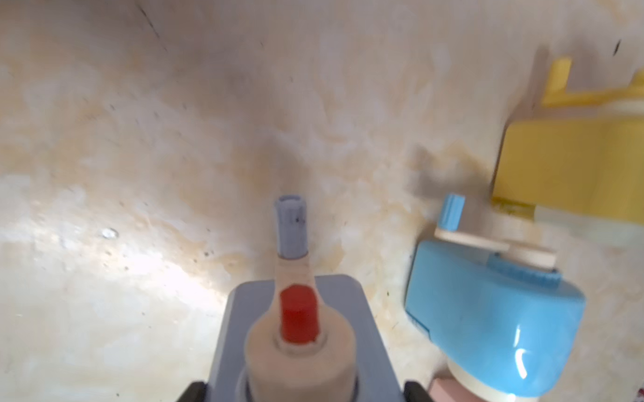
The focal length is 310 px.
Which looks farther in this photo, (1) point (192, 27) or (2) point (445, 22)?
(2) point (445, 22)

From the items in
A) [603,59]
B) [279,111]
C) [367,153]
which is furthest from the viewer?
[603,59]

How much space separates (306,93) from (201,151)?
0.211 feet

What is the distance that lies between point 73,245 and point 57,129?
0.051 m

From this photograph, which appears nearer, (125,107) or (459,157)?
(125,107)

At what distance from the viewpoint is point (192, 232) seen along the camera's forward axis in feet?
0.546

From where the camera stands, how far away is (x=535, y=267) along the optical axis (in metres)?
0.169

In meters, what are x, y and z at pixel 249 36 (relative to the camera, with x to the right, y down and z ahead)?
(-0.037, -0.077, 0.162)

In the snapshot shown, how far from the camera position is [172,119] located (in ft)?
0.506

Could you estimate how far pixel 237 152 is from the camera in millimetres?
169

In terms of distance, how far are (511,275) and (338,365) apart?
143mm

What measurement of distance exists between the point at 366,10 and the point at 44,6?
151mm

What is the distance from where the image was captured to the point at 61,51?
0.439 ft

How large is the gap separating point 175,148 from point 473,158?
0.193 meters

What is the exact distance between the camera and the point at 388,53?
192mm

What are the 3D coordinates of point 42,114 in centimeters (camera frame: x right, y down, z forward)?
(-12.4, -3.6, 13.4)

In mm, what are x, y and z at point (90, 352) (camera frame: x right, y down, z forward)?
(-124, 77, 157)

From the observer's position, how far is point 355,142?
0.194 m

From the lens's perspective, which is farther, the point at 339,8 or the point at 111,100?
the point at 339,8

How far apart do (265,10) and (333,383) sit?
0.163 metres

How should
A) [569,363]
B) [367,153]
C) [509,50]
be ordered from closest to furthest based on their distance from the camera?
[367,153] < [509,50] < [569,363]

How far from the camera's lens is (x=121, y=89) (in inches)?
5.67

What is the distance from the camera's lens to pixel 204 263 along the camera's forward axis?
0.563ft
